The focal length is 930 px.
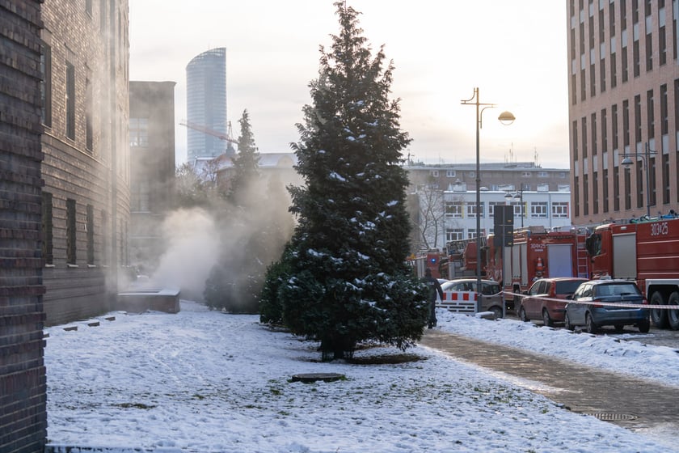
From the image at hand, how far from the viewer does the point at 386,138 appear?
17.3 meters

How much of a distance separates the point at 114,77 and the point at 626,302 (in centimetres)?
1861

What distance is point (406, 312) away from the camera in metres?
16.7

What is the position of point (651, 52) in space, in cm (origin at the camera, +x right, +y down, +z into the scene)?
(1835, -1018, 5491)

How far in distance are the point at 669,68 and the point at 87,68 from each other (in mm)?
36537

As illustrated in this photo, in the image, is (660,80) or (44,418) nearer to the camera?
(44,418)

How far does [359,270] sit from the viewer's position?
55.0ft

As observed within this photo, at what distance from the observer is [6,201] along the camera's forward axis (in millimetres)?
7727

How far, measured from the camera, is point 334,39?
1794 cm

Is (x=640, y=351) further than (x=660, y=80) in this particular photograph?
No

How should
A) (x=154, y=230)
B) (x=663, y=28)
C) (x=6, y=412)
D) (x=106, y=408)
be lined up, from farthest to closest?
(x=154, y=230) > (x=663, y=28) > (x=106, y=408) > (x=6, y=412)

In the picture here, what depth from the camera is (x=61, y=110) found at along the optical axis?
22906mm

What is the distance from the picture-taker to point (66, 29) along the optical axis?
76.7 feet

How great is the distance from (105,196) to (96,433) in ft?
71.8

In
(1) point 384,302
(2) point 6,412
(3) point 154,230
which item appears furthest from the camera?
(3) point 154,230

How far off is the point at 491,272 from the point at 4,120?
37.0m

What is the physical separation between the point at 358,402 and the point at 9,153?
17.8ft

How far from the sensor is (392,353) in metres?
19.0

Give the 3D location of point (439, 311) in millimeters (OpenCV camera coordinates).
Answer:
(3547, 3030, 33219)

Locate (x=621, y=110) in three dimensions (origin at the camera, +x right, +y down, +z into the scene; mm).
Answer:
(17816, -7336, 59125)

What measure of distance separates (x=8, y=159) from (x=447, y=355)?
12298mm

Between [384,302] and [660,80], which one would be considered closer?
[384,302]

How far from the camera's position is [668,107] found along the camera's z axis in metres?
52.7
